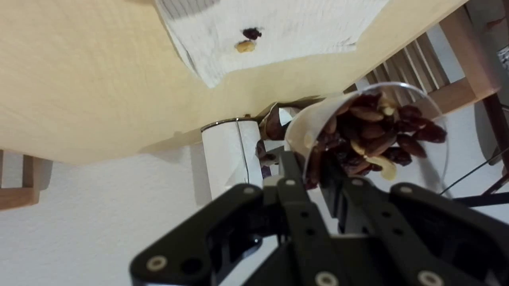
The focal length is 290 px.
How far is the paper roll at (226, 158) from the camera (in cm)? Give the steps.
Actual size ≈ 13.8 cm
Endpoints: (206, 162), (255, 154)
Size in the image = √((255 − 206)² + (162 − 154)²) = 50 px
Distance from the camera = focal length × actual size / size in the image = 290 × 13.8 / 50 = 80.0 cm
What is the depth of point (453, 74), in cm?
66.9
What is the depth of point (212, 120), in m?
0.729
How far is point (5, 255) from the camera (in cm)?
90.5
